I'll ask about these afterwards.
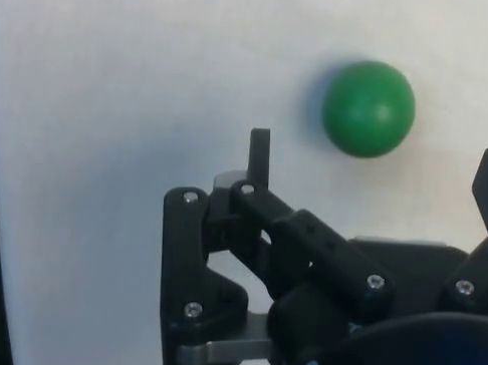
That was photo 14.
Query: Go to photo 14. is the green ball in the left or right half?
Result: right
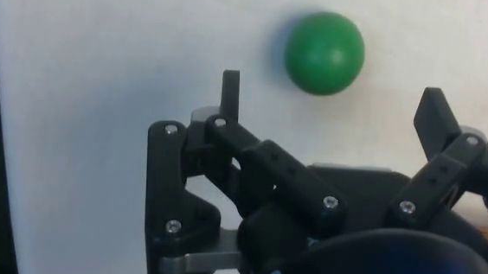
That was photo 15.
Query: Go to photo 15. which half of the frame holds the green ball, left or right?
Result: right
